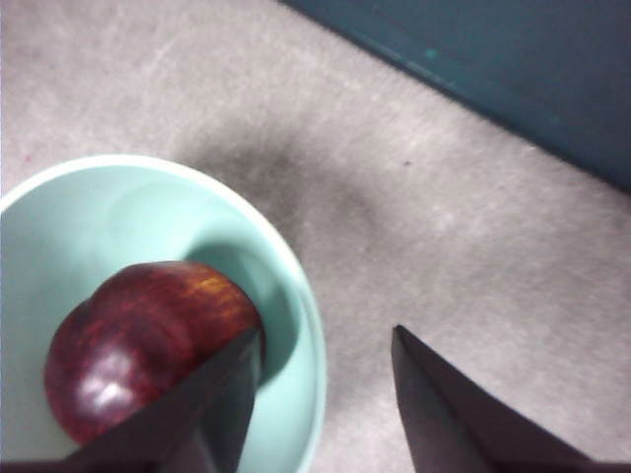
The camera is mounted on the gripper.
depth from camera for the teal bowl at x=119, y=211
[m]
0.156 m
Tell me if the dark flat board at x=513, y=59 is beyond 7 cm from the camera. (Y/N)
Y
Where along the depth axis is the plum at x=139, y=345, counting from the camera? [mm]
116 mm
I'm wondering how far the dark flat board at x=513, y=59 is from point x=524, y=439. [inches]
5.2 in
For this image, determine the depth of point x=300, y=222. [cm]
17.2 cm
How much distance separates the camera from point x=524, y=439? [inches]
2.8 in
